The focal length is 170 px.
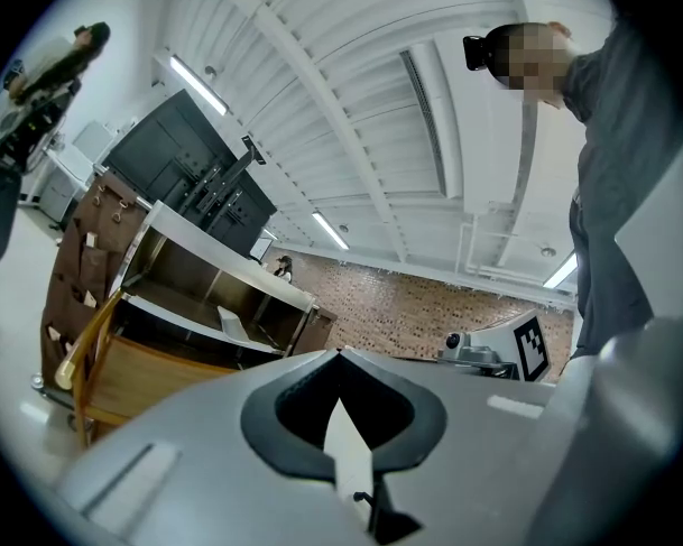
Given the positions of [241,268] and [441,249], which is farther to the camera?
[441,249]

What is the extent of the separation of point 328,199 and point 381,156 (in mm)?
1551

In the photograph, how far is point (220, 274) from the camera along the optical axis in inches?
33.89

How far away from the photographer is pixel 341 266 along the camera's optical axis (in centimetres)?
456.0

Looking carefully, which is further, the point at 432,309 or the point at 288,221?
the point at 288,221

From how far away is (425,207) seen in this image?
2247 millimetres

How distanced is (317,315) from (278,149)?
286.7 cm

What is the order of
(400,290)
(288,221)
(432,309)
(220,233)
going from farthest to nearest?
1. (288,221)
2. (400,290)
3. (432,309)
4. (220,233)

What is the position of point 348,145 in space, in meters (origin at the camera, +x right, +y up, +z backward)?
(0.079, 1.440, -1.627)

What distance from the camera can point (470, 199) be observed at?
1.415 meters

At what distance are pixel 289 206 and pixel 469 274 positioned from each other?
432.0 centimetres

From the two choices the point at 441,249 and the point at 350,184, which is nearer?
the point at 350,184

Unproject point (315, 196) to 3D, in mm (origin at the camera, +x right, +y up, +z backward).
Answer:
(-530, 1575, -3276)

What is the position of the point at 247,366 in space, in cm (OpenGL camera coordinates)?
(-60.3, -60.3, -93.0)

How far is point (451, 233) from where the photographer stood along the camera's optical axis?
243.8 centimetres

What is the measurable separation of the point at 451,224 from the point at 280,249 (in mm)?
5243

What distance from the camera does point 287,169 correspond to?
9.101 ft

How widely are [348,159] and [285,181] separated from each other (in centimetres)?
159.9

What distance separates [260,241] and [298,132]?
6.380ft

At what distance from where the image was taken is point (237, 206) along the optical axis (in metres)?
1.039

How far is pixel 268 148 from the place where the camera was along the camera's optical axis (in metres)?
2.382

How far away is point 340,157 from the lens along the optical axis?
2.101 meters

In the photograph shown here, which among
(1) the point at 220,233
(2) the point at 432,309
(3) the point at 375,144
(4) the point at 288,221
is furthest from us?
(4) the point at 288,221
